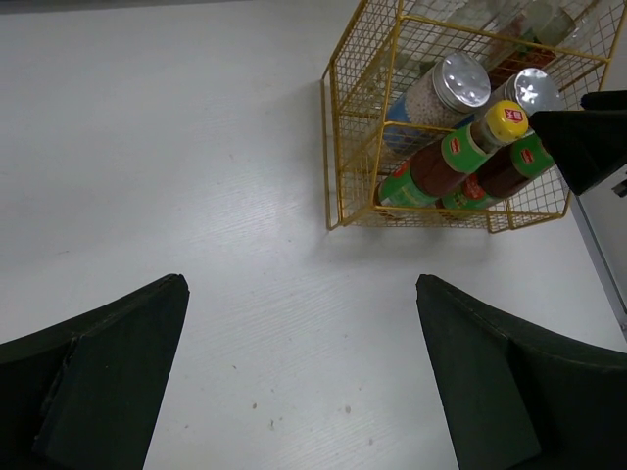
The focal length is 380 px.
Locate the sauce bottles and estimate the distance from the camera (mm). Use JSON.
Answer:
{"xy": [456, 155], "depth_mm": 335}

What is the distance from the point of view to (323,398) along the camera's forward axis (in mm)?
436

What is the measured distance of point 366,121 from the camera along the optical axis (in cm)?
50.9

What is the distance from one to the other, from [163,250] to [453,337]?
1.202 ft

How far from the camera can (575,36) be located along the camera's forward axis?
40.0 cm

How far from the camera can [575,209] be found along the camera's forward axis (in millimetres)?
635

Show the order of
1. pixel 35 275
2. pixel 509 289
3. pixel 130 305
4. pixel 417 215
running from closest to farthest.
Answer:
pixel 130 305, pixel 35 275, pixel 417 215, pixel 509 289

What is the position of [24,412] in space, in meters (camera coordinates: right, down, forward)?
(-0.052, 0.031, 0.068)

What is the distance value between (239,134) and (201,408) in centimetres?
31.4

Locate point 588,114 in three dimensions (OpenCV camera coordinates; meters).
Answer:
(0.201, -0.094, 0.280)

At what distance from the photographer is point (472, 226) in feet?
1.810

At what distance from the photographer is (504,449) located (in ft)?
0.271

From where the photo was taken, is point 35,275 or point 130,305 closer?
point 130,305

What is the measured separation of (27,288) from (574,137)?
501mm

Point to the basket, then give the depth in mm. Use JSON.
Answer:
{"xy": [327, 147], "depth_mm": 504}

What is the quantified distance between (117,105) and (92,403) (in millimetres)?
428

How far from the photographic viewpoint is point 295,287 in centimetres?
45.2

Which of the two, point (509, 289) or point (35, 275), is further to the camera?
point (509, 289)

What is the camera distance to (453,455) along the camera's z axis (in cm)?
47.1
